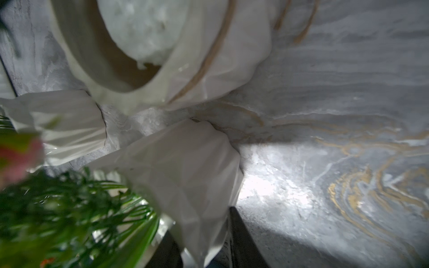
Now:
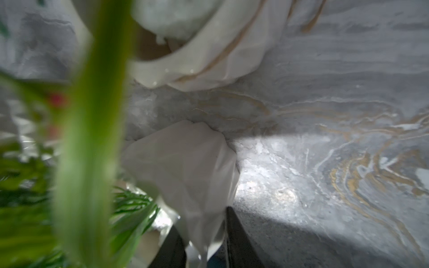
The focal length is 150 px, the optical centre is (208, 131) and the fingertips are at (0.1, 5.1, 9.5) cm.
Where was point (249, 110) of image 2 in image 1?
[244, 120]
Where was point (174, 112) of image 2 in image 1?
[173, 120]
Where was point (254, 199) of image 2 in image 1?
[252, 209]
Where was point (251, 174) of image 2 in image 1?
[248, 184]
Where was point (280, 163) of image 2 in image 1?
[277, 174]
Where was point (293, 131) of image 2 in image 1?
[288, 143]
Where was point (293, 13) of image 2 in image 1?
[284, 24]
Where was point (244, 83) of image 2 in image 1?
[238, 94]
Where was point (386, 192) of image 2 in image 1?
[392, 212]
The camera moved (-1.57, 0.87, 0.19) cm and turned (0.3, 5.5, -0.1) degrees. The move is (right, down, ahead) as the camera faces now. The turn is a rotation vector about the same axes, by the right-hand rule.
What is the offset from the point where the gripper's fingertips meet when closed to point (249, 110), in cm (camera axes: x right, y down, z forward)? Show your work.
Match in image 1: (244, 120)
Lens distortion: small
Corrected for the turn = (244, 120) rotated by (-0.3, -5.5, 0.1) degrees = (229, 121)
Parallax in x = 229 - 249 = -20 px
Pixels from centre = 229 - 208 = 21 px
Depth = (focal length * move right - pixels from centre * move ahead) / parallax = (150 * (-1.57) - 21 * 0.19) / (-20) = (-235.5 - 3.99) / (-20) = -239.49 / (-20) = 12.0 cm
Right of the camera = (x - centre x) * depth / focal length = (249 - 208) * 12.0 / 150 = 3.3 cm
Down from the camera = (y - centre y) * depth / focal length = (110 - 131) * 12.0 / 150 = -1.7 cm
From the fingertips = (right, down, depth) - fingertips = (3.3, -1.7, 12.0) - (0.1, 5.1, 9.5) = (3.2, -6.8, 2.5) cm
Between the fingers? no
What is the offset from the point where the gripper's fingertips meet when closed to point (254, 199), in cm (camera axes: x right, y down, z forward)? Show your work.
Match in image 1: (252, 209)
Lens distortion: small
Corrected for the turn = (252, 209) rotated by (-0.3, -5.5, 0.1) degrees = (237, 208)
Parallax in x = 237 - 254 = -17 px
Pixels from centre = 237 - 208 = 29 px
Depth = (focal length * move right - pixels from centre * move ahead) / parallax = (150 * (-1.57) - 29 * 0.19) / (-17) = (-235.5 - 5.51) / (-17) = -241.01 / (-17) = 14.2 cm
Right of the camera ~ 4.3 cm
Down from the camera ~ 6.0 cm
From the fingertips = (right, down, depth) - fingertips = (4.3, 6.0, 14.2) - (0.1, 5.1, 9.5) = (4.2, 0.9, 4.7) cm
Between the fingers? no
